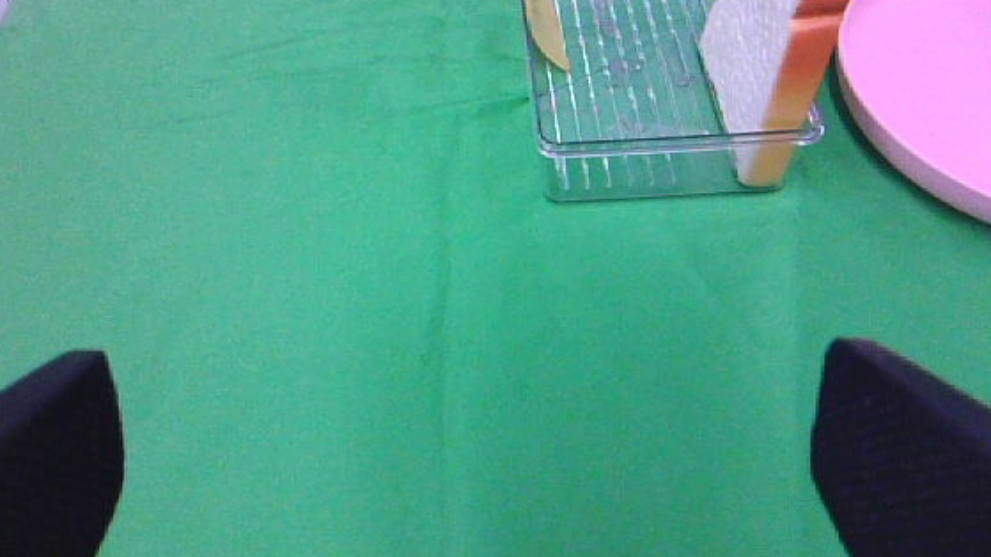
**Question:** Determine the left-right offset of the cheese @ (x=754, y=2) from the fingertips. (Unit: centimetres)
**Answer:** right: 13.9

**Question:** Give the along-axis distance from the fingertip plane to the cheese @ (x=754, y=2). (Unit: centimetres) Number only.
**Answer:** 30.9

